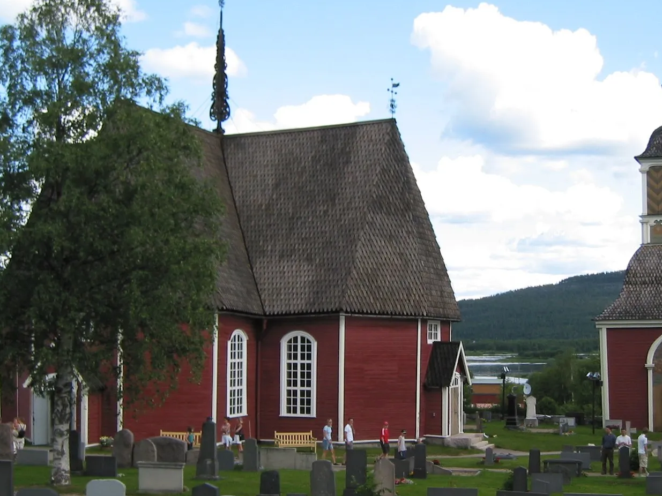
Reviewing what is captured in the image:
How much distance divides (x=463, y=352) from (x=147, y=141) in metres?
19.5

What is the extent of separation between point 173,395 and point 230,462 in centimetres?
621

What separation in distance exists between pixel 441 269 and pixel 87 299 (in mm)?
19412

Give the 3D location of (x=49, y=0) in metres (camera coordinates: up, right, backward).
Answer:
(5.66, -6.43, -24.80)

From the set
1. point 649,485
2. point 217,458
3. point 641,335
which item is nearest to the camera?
point 649,485

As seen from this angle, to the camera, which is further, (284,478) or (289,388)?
(289,388)

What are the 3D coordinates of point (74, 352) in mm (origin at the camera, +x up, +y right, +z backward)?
(-2305, -5626, -23339)

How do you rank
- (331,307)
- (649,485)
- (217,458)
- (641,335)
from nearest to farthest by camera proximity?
1. (649,485)
2. (217,458)
3. (331,307)
4. (641,335)

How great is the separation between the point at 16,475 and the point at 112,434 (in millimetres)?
7116

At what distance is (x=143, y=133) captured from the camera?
23.7 meters

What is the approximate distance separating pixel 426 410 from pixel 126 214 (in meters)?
18.6

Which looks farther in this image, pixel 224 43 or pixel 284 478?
pixel 224 43

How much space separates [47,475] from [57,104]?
909 cm

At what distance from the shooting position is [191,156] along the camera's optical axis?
83.2 feet

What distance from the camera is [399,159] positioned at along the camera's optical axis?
40302 mm

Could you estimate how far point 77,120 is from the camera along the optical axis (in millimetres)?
24289

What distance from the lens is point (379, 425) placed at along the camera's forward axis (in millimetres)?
36730

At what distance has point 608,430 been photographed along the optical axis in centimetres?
3256

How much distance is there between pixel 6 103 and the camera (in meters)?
24.3

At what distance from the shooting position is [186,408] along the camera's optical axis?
111 feet

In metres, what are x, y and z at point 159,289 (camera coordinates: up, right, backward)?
(-0.91, -3.69, -22.84)

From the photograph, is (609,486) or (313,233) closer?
(609,486)

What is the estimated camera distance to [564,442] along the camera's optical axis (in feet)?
134
